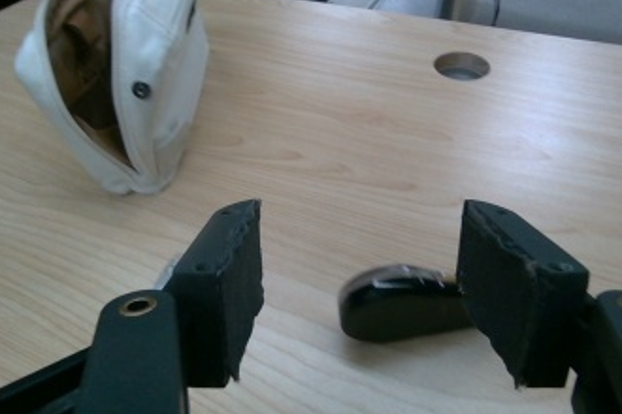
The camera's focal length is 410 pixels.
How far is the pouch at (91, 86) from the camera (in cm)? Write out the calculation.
True span ≈ 10.7 cm
Edges: (25, 86), (200, 86)
Span in the image = 200 − 25 = 175 px
Distance = focal length × true span ÷ span in the image = 410 × 10.7 ÷ 175 = 25.1 cm
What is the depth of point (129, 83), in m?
0.221
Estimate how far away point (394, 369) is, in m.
0.196
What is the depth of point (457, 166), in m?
0.284
